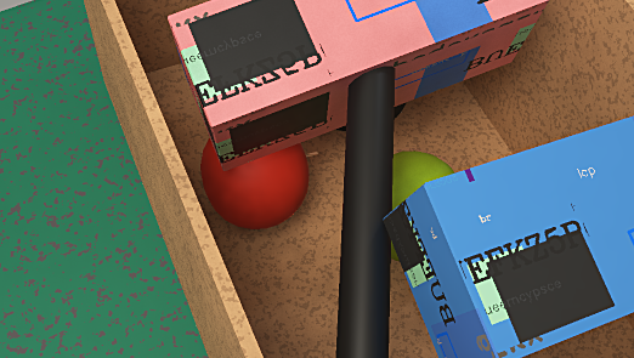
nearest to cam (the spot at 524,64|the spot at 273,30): The spot at 273,30.
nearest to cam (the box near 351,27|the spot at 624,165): The spot at 624,165.
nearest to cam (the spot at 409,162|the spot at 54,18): The spot at 409,162.
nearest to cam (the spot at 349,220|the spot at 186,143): The spot at 349,220.
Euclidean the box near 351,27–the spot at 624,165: 15.1cm.
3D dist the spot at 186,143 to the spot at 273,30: 17.3cm.
